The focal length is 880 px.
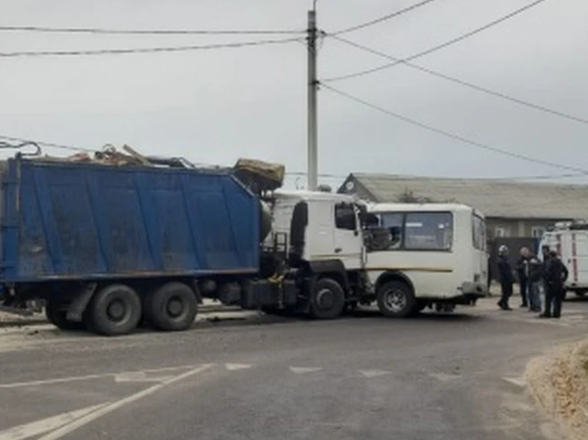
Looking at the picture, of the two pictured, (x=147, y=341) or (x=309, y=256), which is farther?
(x=309, y=256)

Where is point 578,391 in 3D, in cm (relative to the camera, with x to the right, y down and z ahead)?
(337, 204, 1067)

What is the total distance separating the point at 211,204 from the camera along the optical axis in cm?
1792

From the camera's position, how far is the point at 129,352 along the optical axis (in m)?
13.7

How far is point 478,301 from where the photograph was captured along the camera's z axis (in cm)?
2781

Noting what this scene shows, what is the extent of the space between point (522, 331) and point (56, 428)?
12.3 metres

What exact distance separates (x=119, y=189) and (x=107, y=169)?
44 centimetres

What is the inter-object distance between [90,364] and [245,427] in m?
4.79

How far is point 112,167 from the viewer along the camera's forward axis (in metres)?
16.4

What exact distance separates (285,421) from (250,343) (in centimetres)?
669

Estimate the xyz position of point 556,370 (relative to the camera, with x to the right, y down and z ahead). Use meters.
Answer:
(3.65, 2.10, 12.51)

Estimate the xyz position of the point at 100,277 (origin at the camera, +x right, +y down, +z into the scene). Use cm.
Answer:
(-357, 106, 1617)

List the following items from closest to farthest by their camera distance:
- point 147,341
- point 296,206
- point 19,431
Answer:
point 19,431 → point 147,341 → point 296,206

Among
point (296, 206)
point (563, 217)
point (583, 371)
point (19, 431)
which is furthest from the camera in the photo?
point (563, 217)

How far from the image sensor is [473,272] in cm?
2037

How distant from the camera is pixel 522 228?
59.6 metres

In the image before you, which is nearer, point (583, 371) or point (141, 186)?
point (583, 371)

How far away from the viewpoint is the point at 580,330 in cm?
1873

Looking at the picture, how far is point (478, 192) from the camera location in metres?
62.9

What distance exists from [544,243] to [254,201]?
45.3ft

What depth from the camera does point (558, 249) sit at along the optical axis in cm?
2885

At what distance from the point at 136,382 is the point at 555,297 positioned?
523 inches
